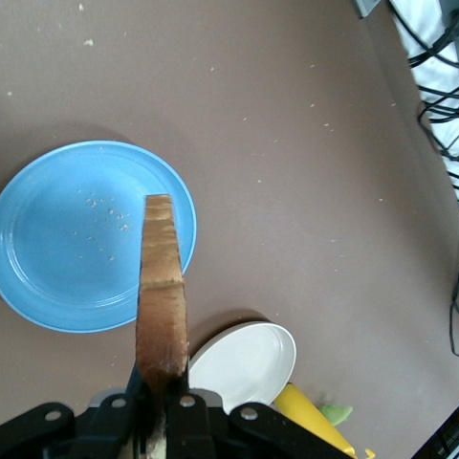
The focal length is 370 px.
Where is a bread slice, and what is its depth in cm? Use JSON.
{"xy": [161, 297], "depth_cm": 13.7}
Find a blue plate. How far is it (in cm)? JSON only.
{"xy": [49, 240], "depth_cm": 34.6}
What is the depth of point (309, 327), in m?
0.604
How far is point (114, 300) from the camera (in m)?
0.401
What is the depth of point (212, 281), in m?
0.470
